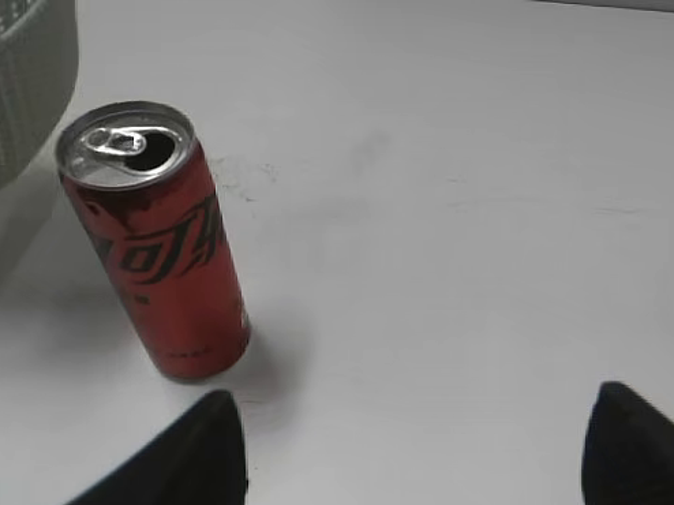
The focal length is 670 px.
The cola at pixel (157, 246) lies to the gripper's left.
